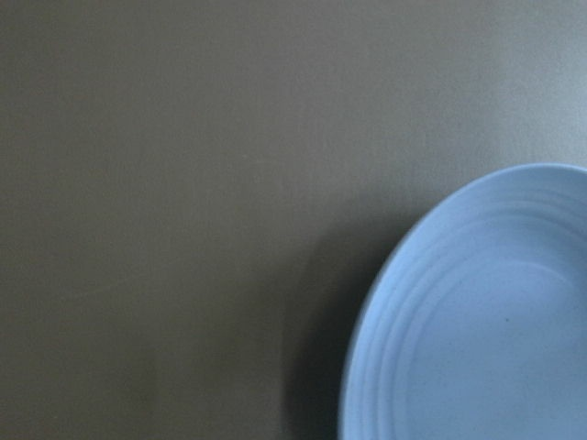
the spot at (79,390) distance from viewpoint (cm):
15.8
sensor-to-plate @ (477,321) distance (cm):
21.0
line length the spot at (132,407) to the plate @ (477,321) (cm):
16.0
